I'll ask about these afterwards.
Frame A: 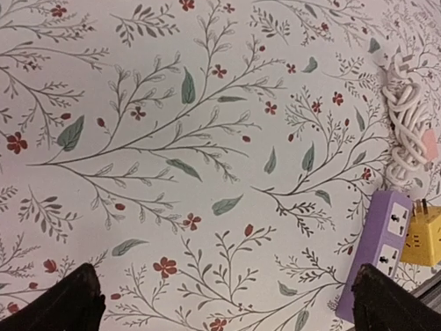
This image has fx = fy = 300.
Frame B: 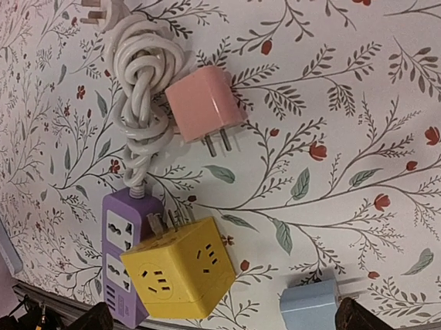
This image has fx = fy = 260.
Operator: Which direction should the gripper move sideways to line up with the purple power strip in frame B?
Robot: left
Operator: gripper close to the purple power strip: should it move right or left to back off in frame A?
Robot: left
